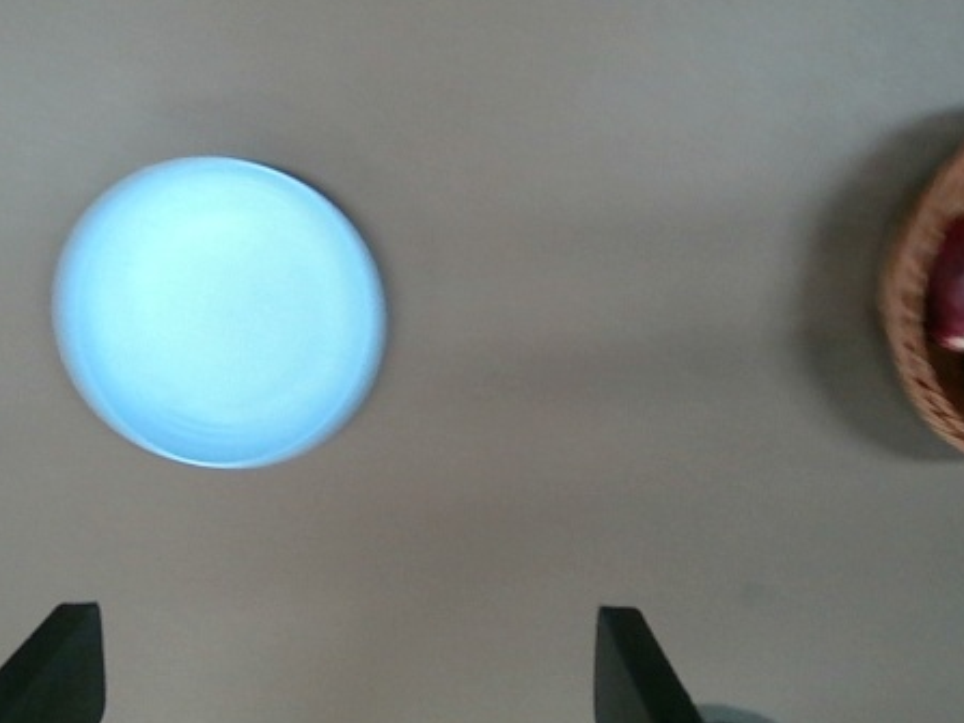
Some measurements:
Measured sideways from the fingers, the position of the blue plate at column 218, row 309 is 4.3 inches left.
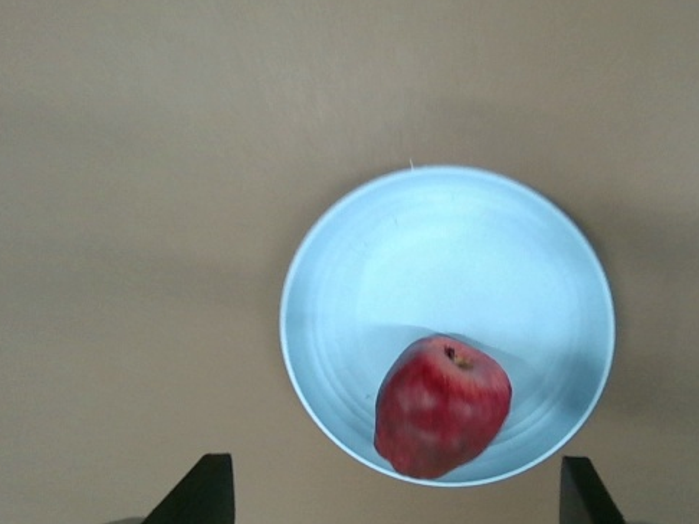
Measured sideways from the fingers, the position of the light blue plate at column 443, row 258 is 0.7 inches right.
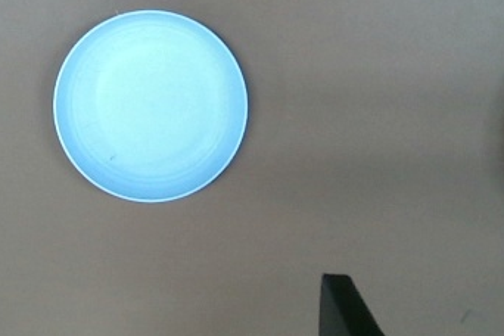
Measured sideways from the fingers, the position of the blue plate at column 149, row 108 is 1.2 inches left.
